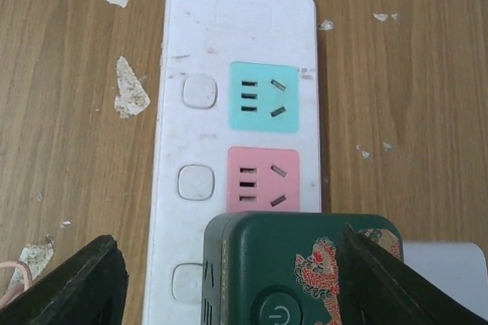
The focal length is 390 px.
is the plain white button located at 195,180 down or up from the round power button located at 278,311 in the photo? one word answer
up
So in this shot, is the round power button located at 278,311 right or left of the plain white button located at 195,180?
right
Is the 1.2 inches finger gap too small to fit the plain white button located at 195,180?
no
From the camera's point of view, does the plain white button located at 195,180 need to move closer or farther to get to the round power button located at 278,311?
closer
